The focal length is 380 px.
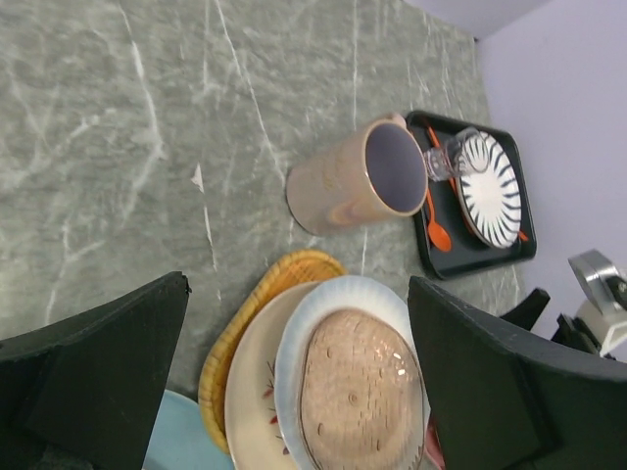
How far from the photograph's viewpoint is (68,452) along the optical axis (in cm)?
7.9

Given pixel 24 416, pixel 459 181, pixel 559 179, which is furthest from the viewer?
pixel 559 179

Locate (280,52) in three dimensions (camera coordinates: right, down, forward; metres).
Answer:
(-0.035, -0.206, 0.425)

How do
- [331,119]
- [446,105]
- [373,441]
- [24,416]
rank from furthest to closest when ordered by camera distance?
[446,105] → [331,119] → [373,441] → [24,416]

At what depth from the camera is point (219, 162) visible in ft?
1.172

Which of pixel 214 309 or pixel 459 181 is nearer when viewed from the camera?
pixel 214 309

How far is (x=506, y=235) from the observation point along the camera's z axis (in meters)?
0.656

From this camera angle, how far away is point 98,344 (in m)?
0.088

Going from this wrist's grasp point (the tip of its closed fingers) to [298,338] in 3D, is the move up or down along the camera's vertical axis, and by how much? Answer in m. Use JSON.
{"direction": "down", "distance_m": 0.062}

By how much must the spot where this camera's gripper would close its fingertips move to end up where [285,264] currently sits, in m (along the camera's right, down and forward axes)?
(-0.019, 0.007, 0.205)

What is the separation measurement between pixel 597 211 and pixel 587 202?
21 mm

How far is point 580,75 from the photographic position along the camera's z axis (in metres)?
0.645

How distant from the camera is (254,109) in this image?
390 millimetres

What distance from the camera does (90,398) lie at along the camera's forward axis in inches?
3.35

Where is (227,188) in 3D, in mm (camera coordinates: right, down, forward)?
(-79, -46, 358)

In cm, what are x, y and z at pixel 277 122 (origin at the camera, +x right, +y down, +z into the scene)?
(-3.6, -12.2, 40.6)

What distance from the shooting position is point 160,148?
0.324m

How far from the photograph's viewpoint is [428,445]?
0.446 m

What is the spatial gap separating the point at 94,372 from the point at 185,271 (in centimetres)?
24.2

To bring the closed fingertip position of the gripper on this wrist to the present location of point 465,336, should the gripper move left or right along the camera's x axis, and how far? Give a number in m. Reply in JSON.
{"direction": "right", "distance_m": 0.043}

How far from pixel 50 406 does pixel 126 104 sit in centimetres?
29.8

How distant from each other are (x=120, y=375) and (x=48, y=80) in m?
0.278

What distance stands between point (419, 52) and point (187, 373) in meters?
0.571

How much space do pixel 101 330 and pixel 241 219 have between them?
27.6 centimetres

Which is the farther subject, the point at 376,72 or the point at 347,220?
the point at 376,72

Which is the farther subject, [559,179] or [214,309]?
[559,179]

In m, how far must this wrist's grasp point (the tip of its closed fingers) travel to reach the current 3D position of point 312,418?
0.194
